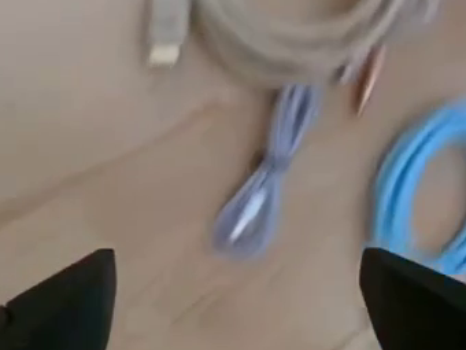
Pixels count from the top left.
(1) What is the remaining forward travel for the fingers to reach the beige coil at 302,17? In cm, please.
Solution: 16.9
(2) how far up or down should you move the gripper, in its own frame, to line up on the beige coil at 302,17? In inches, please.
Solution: up by 2.3
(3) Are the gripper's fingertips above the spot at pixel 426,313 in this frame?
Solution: yes
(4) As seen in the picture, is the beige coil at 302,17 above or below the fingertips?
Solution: above
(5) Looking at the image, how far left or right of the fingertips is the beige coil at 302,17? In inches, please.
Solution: right by 1.9
